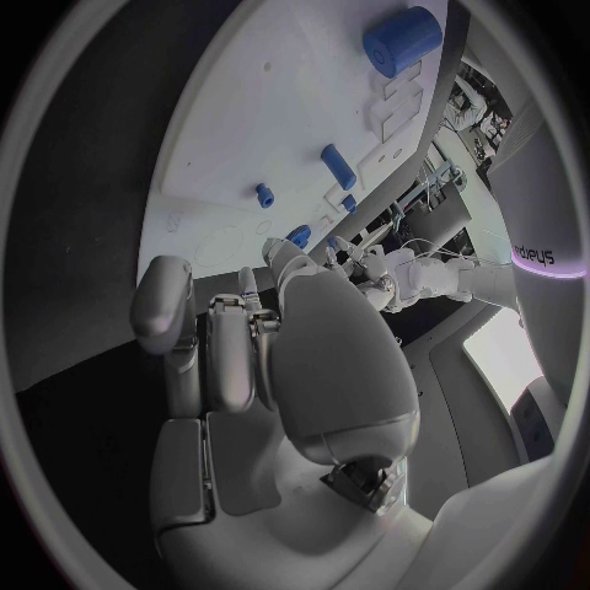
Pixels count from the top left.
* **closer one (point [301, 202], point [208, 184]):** Point [208, 184]
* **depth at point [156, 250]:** 11.8 cm
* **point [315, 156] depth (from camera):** 13.3 cm
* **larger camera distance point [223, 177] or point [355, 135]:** Point [355, 135]
